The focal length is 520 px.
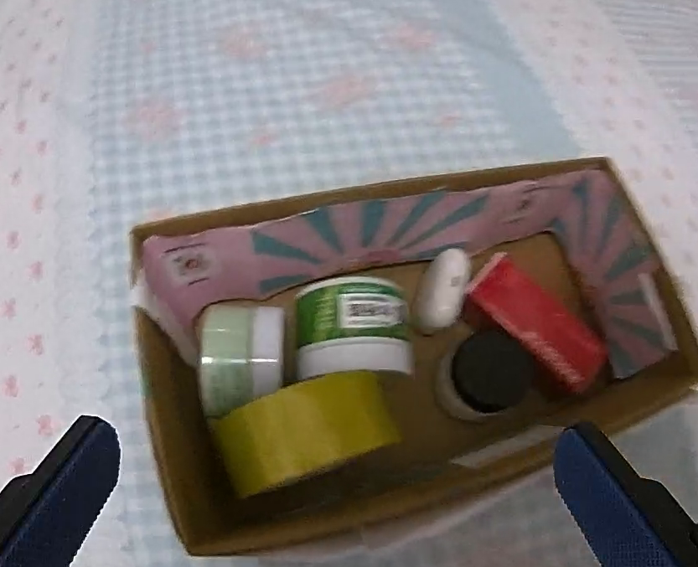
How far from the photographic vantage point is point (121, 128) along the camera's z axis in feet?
1.34

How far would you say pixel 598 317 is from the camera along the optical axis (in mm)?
359

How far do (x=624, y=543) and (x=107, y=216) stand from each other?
396 millimetres

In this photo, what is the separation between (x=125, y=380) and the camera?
32.0 cm

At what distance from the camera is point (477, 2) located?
20.31 inches

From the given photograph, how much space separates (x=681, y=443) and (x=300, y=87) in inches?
17.51

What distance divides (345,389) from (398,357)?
0.141 ft

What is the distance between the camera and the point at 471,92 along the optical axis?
1.488 feet

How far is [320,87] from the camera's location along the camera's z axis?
43.9 cm

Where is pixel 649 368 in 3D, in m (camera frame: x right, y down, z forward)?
(0.211, 0.058, 0.312)

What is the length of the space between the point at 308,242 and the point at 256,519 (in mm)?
172

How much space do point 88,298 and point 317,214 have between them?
0.622 feet

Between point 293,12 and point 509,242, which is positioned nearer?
point 509,242

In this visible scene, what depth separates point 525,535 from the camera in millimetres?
299

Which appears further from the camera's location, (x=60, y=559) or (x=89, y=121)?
(x=89, y=121)

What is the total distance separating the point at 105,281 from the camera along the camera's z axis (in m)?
0.35

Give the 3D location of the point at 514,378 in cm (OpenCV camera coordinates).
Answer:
(10.4, 6.0, 30.7)

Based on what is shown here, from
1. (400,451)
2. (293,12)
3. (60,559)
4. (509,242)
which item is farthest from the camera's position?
(293,12)

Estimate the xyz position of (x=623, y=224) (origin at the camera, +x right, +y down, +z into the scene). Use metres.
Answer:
(0.193, -0.042, 0.323)

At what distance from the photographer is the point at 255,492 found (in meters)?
0.25

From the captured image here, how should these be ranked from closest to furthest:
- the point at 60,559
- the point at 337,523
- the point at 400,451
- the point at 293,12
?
the point at 60,559
the point at 337,523
the point at 400,451
the point at 293,12

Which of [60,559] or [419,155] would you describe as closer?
[60,559]

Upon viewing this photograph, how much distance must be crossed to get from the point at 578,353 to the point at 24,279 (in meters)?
0.41
